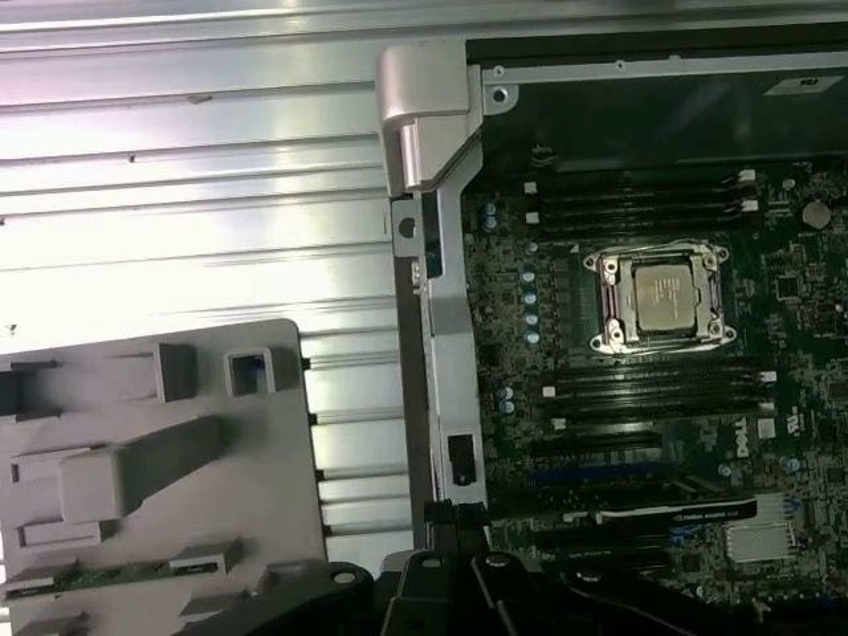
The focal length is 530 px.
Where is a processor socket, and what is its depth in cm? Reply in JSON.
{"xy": [660, 290], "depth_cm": 35.5}
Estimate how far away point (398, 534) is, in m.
0.369
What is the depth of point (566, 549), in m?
0.352
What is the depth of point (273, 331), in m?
0.368
